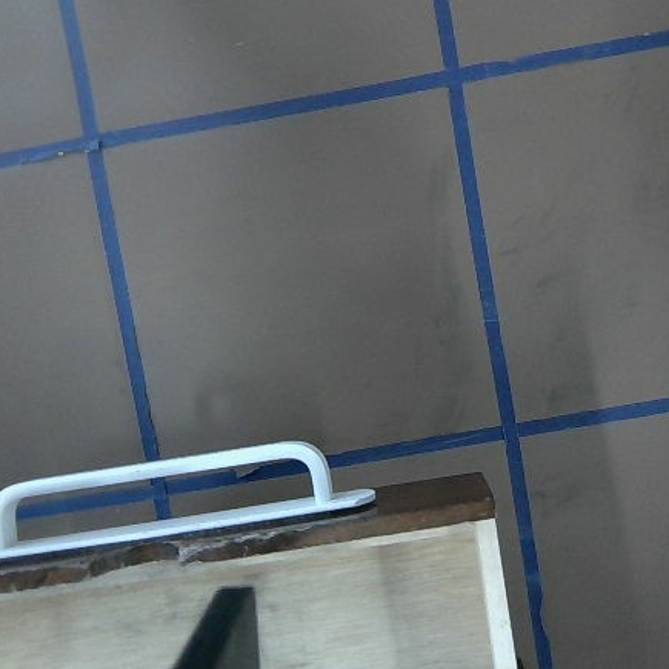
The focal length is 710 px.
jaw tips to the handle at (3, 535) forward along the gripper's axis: 18.2 centimeters.
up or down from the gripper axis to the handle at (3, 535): Down.
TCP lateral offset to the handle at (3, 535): Left 21.3 centimeters.
